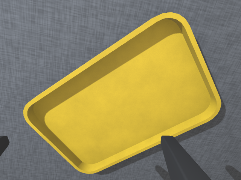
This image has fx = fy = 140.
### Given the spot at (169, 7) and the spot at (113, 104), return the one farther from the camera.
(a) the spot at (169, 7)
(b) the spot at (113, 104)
b

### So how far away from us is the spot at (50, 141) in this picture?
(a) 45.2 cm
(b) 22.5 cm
b

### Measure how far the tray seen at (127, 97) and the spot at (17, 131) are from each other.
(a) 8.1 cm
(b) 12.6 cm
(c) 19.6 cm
c

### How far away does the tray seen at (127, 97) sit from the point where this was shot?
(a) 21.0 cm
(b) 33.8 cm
a

